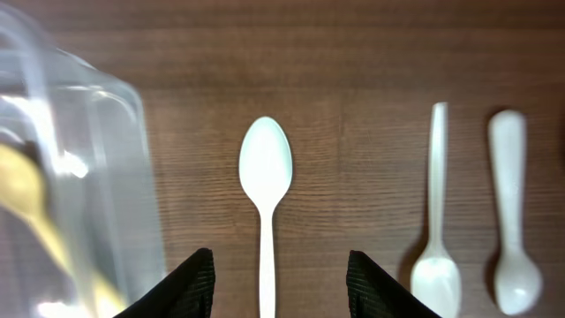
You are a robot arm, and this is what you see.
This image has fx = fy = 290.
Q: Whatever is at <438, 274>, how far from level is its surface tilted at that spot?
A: 1 deg.
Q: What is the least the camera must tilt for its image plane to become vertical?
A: 83 deg.
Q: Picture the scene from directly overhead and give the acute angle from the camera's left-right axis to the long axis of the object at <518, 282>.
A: 79 deg.
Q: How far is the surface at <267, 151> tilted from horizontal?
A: 2 deg.
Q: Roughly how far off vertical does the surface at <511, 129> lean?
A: 82 deg.
